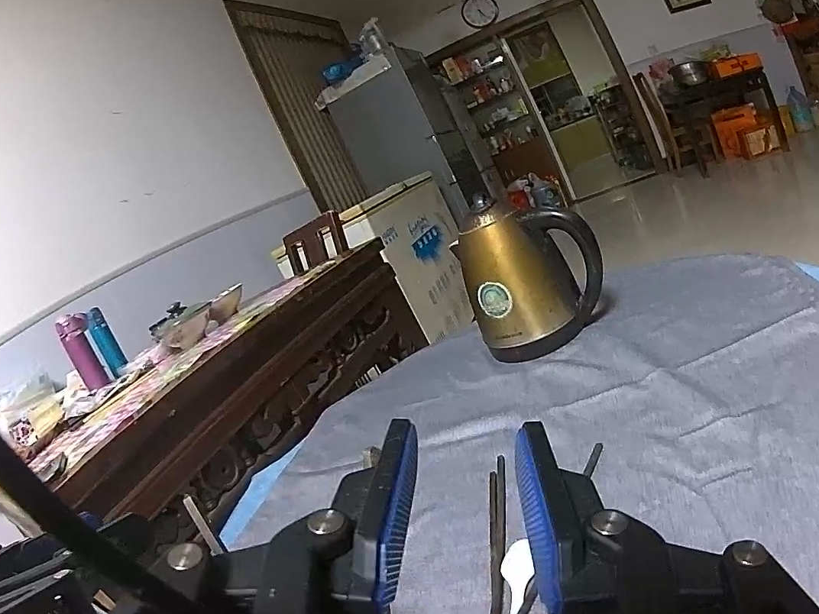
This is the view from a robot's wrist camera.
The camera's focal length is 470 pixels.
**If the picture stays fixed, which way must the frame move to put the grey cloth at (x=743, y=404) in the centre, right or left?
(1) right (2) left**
(1)

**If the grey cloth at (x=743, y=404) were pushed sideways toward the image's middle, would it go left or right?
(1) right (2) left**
(2)

